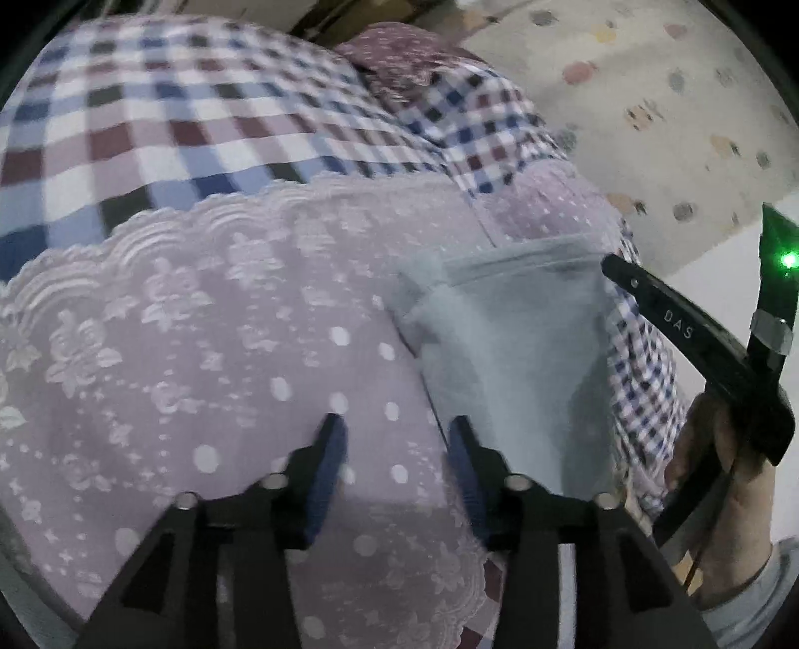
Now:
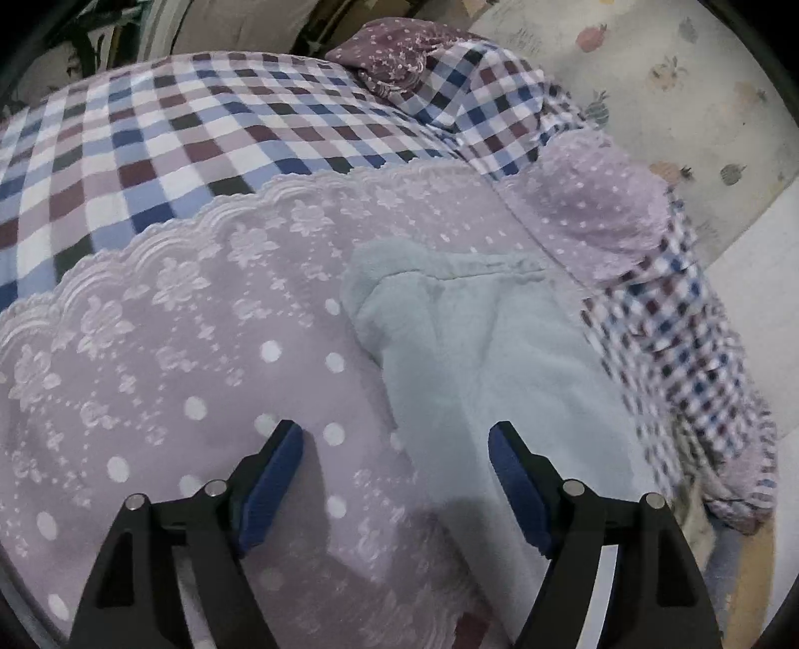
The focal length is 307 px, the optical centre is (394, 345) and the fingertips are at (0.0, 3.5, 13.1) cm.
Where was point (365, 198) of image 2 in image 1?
[387, 205]
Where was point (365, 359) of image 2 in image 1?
[406, 350]
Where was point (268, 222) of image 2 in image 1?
[323, 215]
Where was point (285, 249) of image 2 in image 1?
[340, 244]
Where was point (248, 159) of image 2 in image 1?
[296, 147]
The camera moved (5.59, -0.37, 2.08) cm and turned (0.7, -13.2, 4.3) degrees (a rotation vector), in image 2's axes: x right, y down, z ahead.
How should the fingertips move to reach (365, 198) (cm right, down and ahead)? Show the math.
In image 1: (387, 205)
Lens distortion: small
Without the rotation = (387, 205) rotated by (-0.7, 13.2, -4.3) degrees = (448, 205)
Shift in x = 448 - 365 = 83 px
Pixels from centre = 448 - 394 = 54 px
Depth = (focal length * move right - pixels from centre * move ahead) / shift = (307 * 5.59 - 54 * 2.08) / 83 = (1716.13 - 112.32) / 83 = 1603.81 / 83 = 19.3 cm
Right of the camera ~ -2.0 cm
Down from the camera ~ -10.1 cm
From the fingertips = (right, down, depth) - fingertips = (-2.0, -10.1, 19.3) - (0.0, 3.5, 13.1) = (-2.0, -13.6, 6.2) cm
Between the fingers? no
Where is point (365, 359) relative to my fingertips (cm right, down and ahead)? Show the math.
In image 1: (406, 350)
Lens distortion: small
Without the rotation = (406, 350) rotated by (-0.7, 13.2, -4.3) degrees = (479, 350)
Shift in x = 479 - 365 = 114 px
Pixels from centre = 479 - 394 = 85 px
Depth = (focal length * move right - pixels from centre * move ahead) / shift = (307 * 5.59 - 85 * 2.08) / 114 = (1716.13 - 176.8) / 114 = 1539.33 / 114 = 13.5 cm
Right of the camera = (x - centre x) * depth / focal length = (365 - 394) * 13.5 / 307 = -1.3 cm
Down from the camera = (y - centre y) * depth / focal length = (359 - 345) * 13.5 / 307 = 0.6 cm
From the fingertips = (right, down, depth) - fingertips = (-1.3, 0.6, 13.5) - (0.0, 3.5, 13.1) = (-1.3, -2.9, 0.4) cm
Between the fingers? no
